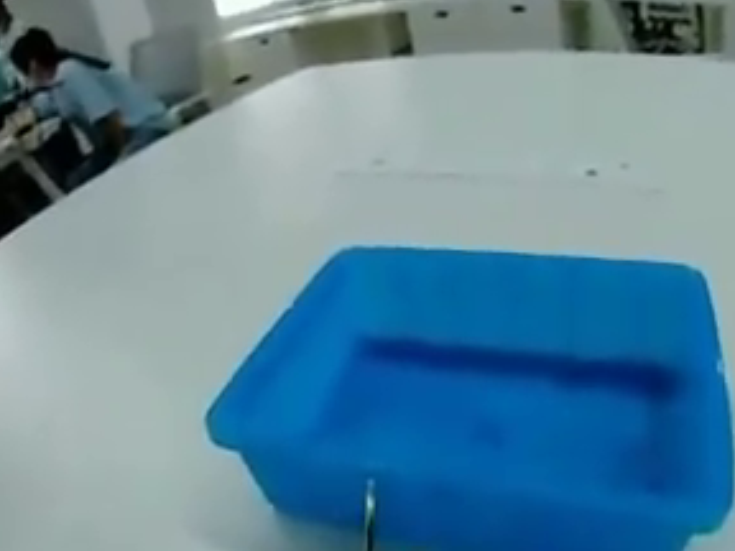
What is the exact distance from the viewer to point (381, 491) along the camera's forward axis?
0.156 meters

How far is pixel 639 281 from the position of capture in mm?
203

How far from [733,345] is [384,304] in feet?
0.585

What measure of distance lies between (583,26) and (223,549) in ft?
10.490

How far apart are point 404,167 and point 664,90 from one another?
1.274 feet

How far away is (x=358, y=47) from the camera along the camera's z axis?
3478mm

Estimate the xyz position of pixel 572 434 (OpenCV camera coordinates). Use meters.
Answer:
(0.084, 0.064, 0.202)

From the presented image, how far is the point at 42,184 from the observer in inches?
76.42

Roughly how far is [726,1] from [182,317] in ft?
8.445

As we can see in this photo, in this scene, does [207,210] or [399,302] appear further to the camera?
[207,210]

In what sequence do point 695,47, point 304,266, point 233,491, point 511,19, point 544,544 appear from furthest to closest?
point 695,47
point 511,19
point 304,266
point 233,491
point 544,544

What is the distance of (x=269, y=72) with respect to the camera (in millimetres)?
3186

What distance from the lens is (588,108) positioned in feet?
1.831

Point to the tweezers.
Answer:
[368,529]

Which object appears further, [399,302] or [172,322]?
[172,322]

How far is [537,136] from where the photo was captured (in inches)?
19.69

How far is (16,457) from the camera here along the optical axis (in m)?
0.246

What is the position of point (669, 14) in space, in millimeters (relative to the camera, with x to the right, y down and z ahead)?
(2626, -2311, 3753)
